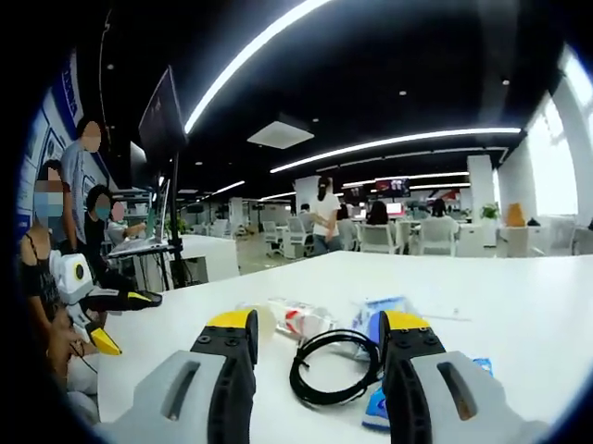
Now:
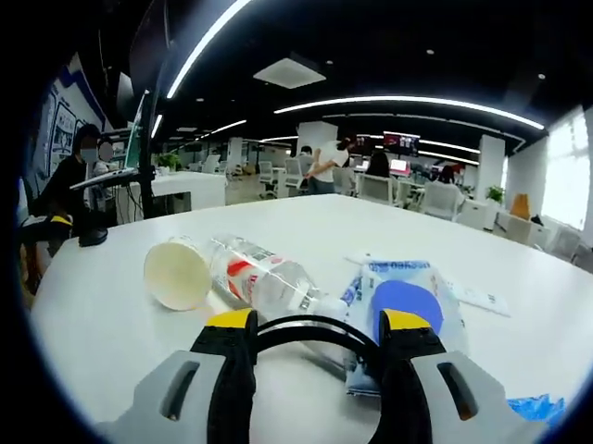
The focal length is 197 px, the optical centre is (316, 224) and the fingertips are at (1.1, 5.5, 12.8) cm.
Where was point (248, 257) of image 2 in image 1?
[296, 308]
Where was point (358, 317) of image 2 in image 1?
[360, 331]
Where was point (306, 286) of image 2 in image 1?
[329, 318]
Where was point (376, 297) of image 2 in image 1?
[372, 321]
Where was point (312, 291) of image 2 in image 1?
[334, 320]
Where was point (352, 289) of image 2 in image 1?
[356, 320]
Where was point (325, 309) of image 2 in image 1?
[341, 326]
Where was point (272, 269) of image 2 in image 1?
[312, 312]
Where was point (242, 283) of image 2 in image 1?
[296, 323]
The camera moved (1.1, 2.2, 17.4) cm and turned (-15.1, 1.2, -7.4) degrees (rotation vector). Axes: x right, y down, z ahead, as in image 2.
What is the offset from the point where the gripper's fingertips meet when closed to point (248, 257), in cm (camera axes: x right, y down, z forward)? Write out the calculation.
Match in image 1: (296, 308)
Lens distortion: small
Without the rotation = (296, 308) rotated by (15.1, -1.2, 7.4) degrees = (287, 249)
Shift in x = 287 − 248 = 39 px
Pixels from centre = 287 − 316 = -29 px
Depth = (focal length × move right − pixels from centre × move ahead) ÷ shift = (197 × 1.1 − (-29) × 17.4) ÷ 39 = (216.7 − (-504.6)) ÷ 39 = 721.3 ÷ 39 = 18.5 cm
Right of the camera ≈ -6.7 cm
Down from the camera ≈ 3.3 cm
Offset = (right, down, depth) − fingertips = (-6.7, 3.3, 18.5) − (1.1, 5.5, 12.8) = (-7.8, -2.2, 5.7) cm
Is that point where the fingertips would close? no
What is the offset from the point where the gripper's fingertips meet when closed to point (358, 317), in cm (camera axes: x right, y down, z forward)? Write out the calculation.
Match in image 1: (360, 331)
Lens distortion: too large to triangulate
Estimated depth ≈ 17.7 cm
Right of the camera ≈ 4.1 cm
Down from the camera ≈ 9.3 cm
Offset = (right, down, depth) − fingertips = (4.1, 9.3, 17.7) − (1.1, 5.5, 12.8) = (3.0, 3.8, 4.9) cm
Is that point where the fingertips would close? no
